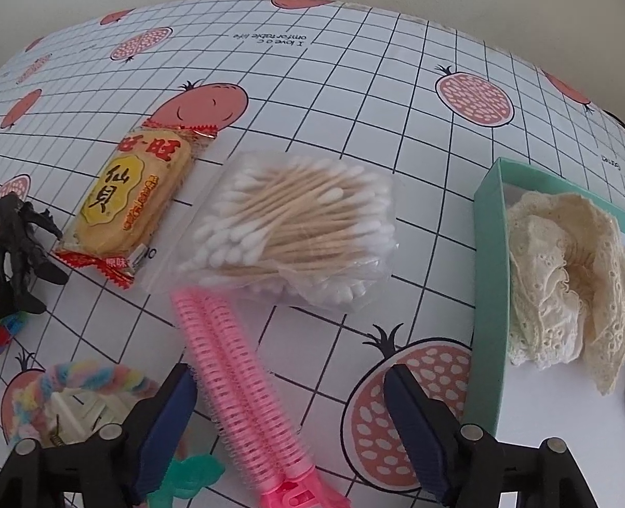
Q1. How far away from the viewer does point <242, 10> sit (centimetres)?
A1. Depth: 25.8 centimetres.

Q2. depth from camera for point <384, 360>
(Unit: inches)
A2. The camera is 4.8 inches from point <384, 360>.

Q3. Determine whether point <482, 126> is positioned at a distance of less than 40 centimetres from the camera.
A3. Yes.

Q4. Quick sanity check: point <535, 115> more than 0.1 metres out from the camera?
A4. Yes.

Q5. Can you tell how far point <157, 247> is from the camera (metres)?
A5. It's about 0.145 metres away.

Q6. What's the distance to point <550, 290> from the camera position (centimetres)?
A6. About 9.6 centimetres from the camera.

